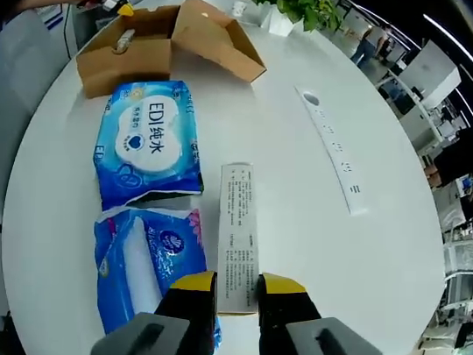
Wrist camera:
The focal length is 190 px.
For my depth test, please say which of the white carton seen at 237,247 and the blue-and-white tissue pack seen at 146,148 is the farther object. the blue-and-white tissue pack
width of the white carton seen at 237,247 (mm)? 25 mm
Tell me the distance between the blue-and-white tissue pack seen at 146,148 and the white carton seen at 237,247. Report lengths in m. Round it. 0.13 m
